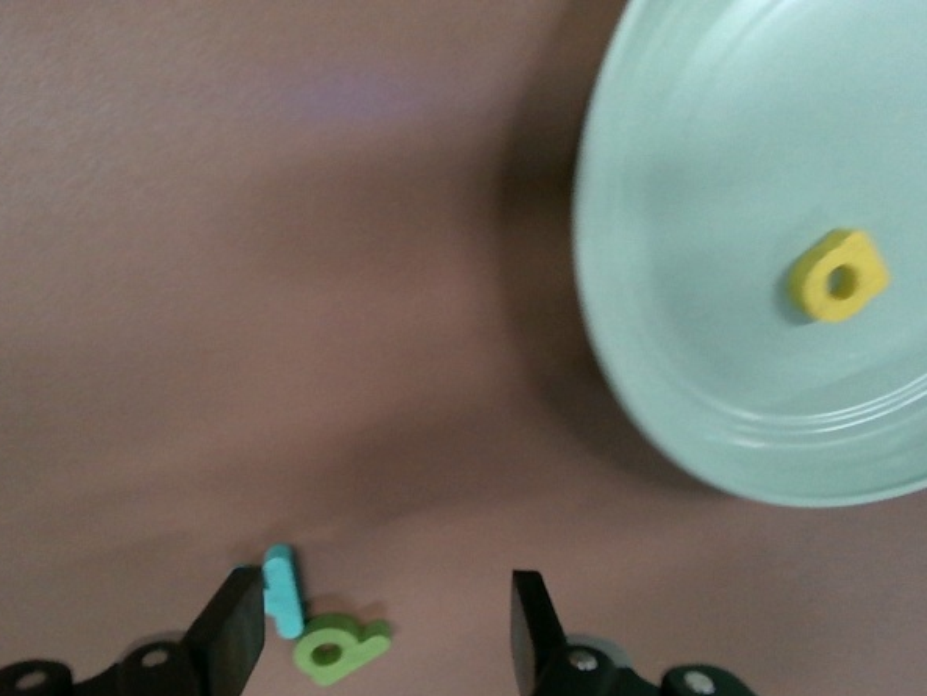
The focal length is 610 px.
**Question:** Do we move right or left to line up with the green plate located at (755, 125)? Answer in JSON.
**Answer:** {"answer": "right"}

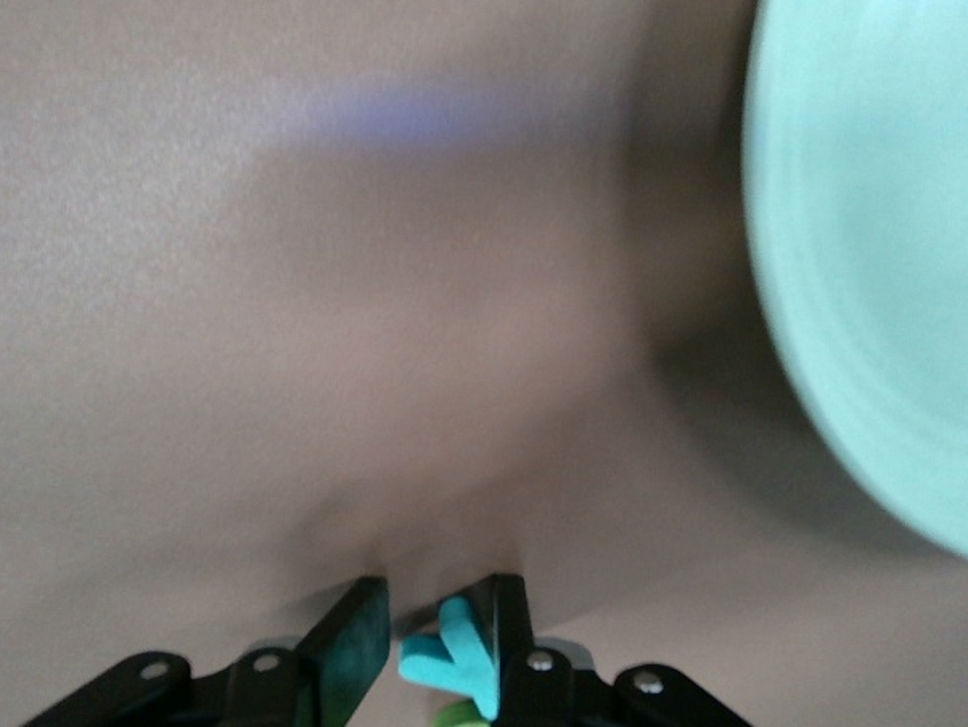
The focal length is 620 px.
**Question:** Do we move right or left to line up with the blue plate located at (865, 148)? Answer in JSON.
**Answer:** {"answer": "right"}

